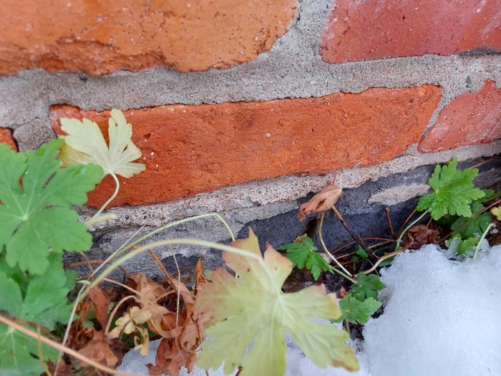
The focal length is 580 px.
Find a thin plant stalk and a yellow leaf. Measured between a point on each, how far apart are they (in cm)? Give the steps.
Thin plant stalk: pixel (174, 242), depth ≈ 28.7 cm
Yellow leaf: pixel (97, 147), depth ≈ 31.2 cm
Difference in the image plane ≈ 6.6 cm
Depth difference = 31.2 - 28.7 = 2.5 cm
Straight-line distance = √(difference in the image plane² + depth difference²) = √(6.6² + 2.5²) = 7.1 cm
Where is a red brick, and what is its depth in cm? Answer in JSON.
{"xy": [263, 140], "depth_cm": 36.8}
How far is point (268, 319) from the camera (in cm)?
29.4
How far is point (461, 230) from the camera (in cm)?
46.2
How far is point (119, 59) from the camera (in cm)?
30.7
